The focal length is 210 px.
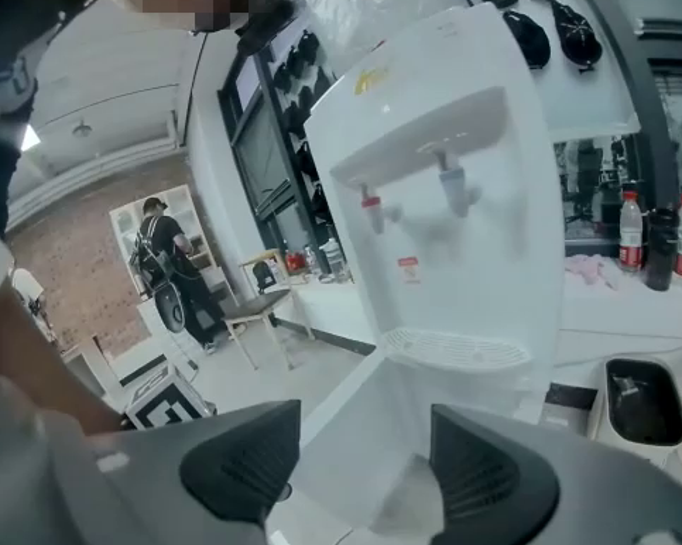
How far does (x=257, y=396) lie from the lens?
1071 millimetres

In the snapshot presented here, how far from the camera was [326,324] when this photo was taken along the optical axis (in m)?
1.280

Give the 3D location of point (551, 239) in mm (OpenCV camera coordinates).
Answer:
(185, -36, 140)

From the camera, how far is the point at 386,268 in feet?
1.120

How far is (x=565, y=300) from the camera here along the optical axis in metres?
0.353

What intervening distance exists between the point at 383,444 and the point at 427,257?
0.440 m

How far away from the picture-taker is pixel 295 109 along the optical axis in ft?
4.021

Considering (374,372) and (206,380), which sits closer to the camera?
(374,372)

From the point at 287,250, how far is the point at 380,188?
1.990 m

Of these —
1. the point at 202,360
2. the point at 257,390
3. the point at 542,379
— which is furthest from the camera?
the point at 202,360

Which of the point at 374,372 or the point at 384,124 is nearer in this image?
the point at 384,124

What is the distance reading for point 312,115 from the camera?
0.978 ft

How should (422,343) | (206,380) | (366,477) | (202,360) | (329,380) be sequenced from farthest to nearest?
(202,360), (206,380), (329,380), (366,477), (422,343)

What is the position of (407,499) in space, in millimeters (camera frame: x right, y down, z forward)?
(156, 587, 360)

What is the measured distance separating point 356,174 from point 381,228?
0.087 m

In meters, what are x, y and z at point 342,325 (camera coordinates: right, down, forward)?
(0.005, 0.289, 1.152)

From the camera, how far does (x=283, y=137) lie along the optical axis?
1.328 m

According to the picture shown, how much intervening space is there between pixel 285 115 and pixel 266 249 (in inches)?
50.38

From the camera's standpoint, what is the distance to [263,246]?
7.226 ft

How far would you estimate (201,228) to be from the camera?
8.406 feet

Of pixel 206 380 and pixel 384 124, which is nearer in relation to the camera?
pixel 384 124

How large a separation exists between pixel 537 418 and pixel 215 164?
2.674 metres

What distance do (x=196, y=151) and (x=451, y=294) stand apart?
117.10 inches
